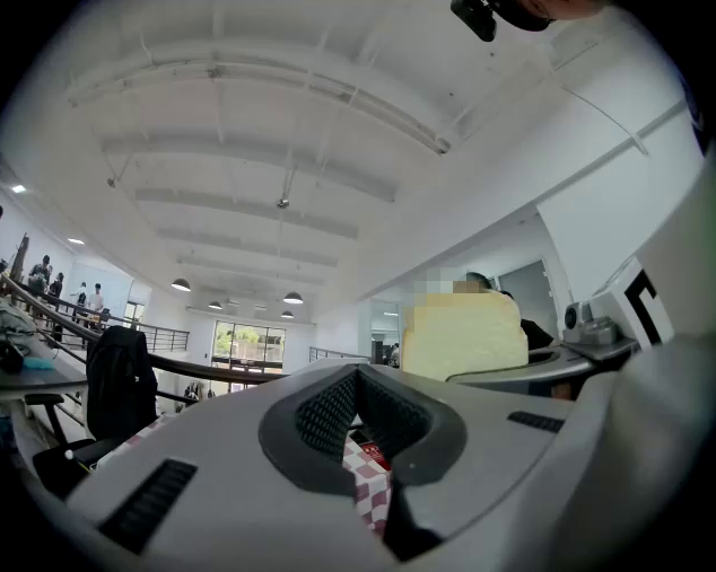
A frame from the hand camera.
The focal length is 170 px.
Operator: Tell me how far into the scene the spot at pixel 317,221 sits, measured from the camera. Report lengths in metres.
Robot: 3.65 m
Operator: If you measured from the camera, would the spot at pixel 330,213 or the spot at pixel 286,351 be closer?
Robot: the spot at pixel 330,213
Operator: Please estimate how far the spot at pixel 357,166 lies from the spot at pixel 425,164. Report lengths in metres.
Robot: 1.02 m
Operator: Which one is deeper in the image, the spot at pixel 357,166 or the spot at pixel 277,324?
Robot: the spot at pixel 277,324
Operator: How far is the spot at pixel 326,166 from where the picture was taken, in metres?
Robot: 2.28 m
